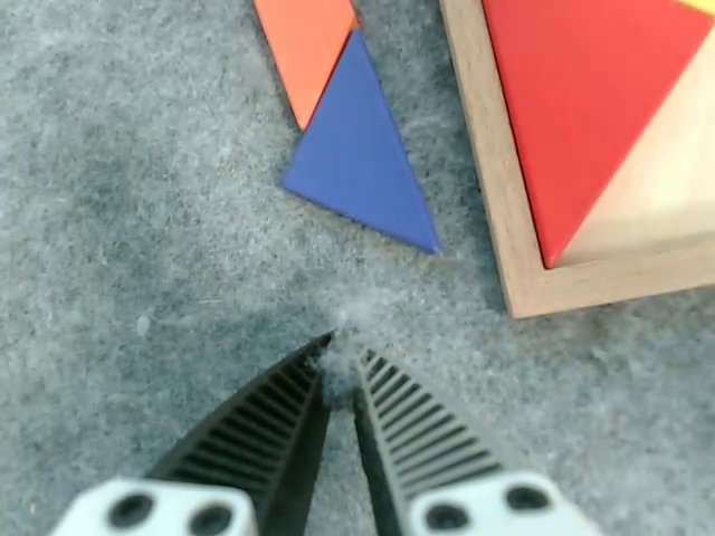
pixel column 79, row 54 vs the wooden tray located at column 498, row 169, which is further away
pixel column 79, row 54
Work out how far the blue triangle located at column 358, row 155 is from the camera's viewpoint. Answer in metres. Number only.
0.133
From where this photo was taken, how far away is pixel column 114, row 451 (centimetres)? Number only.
15.2
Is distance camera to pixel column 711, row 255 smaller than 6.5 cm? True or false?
false
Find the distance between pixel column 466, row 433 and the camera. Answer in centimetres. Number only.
9.0
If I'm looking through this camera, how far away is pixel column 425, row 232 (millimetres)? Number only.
127
